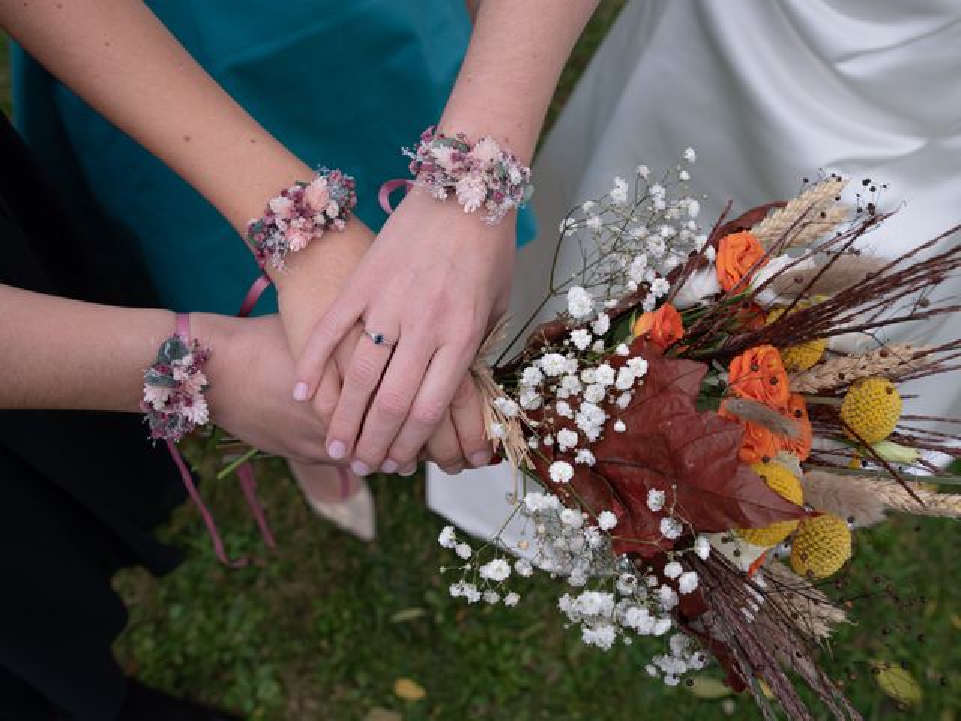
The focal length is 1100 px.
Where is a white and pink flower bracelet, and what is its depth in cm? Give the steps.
Position in the image: (176, 386)
Endpoints: (168, 440), (186, 316)
Apparent size = √((186 - 168)² + (440 - 316)²) = 125 px
Real size ≈ 7.3 cm
Depth = focal length × real size / apparent size = 1100 × 7.3 / 125 = 64.2 cm
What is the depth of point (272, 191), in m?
0.683
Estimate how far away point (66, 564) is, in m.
0.837
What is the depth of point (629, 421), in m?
0.589
